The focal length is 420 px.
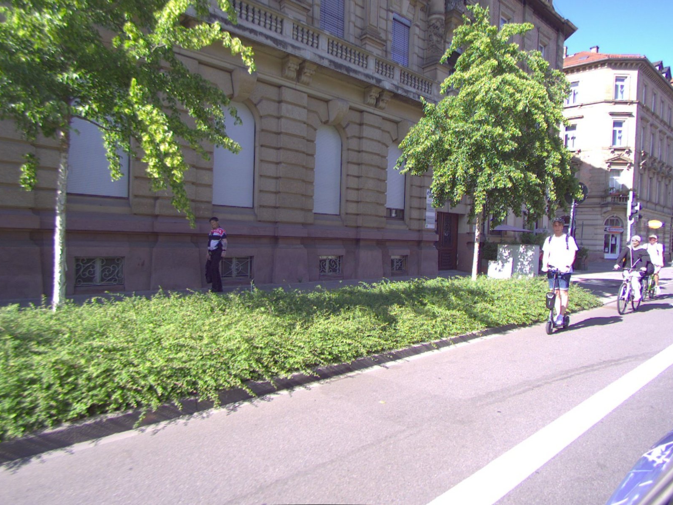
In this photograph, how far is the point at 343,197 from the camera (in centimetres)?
1399

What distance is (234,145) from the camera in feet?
18.8

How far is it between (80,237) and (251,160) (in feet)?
15.7

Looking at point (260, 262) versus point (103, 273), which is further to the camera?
point (260, 262)

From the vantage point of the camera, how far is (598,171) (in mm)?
34792

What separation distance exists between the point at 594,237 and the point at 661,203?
1025cm

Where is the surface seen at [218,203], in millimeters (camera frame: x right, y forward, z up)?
(-3188, 11147, 1269)

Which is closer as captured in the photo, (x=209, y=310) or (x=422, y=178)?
(x=209, y=310)

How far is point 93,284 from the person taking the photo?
8.99 meters

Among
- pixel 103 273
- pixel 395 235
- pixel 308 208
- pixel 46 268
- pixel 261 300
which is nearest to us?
pixel 261 300

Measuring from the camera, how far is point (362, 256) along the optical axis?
14.1 meters

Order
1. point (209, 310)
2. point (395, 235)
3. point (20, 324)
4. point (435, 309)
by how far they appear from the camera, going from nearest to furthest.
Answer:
point (20, 324)
point (209, 310)
point (435, 309)
point (395, 235)

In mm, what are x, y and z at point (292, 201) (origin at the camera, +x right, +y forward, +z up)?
(-1282, 12192, 1437)

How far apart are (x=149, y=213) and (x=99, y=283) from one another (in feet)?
6.06

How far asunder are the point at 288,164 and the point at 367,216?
3520 millimetres

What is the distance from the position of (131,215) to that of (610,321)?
34.3ft

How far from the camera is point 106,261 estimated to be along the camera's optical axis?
364 inches

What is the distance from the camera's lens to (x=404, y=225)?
16001 mm

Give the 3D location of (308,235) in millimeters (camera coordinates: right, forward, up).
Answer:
(-874, 12812, 502)

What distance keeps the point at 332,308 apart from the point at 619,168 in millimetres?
37679

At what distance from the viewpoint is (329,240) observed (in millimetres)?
13452

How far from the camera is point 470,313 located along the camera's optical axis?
768 cm

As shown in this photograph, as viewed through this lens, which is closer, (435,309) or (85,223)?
(435,309)
